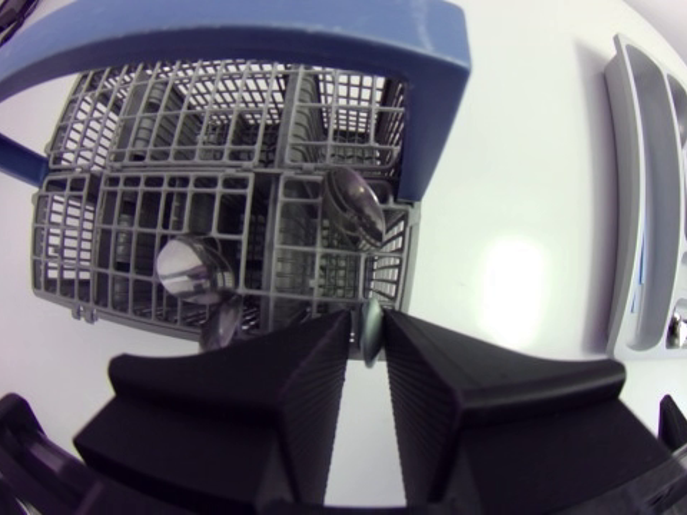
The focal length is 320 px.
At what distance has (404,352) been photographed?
0.251 ft

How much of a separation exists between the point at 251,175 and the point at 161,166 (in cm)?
4.9

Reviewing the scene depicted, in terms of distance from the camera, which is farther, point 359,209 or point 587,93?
point 587,93

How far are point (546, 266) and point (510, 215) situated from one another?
0.057 meters

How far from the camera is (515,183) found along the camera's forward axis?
0.247 metres

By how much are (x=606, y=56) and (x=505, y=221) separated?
307 mm

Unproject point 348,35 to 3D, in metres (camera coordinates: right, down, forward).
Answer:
(0.000, -0.032, 0.039)

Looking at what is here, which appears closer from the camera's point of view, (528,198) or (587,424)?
(587,424)

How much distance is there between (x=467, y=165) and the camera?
0.249 metres

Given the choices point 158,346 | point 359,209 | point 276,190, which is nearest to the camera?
point 359,209

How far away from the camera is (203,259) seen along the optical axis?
10.7cm

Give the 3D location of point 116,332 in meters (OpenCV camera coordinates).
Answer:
(-0.214, 0.074, 0.246)

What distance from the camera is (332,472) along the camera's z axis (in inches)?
9.28

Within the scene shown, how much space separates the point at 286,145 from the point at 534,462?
0.422 feet

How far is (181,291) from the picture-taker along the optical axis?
0.105 meters

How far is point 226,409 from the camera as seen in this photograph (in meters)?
0.040

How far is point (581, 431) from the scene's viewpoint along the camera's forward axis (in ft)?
0.112
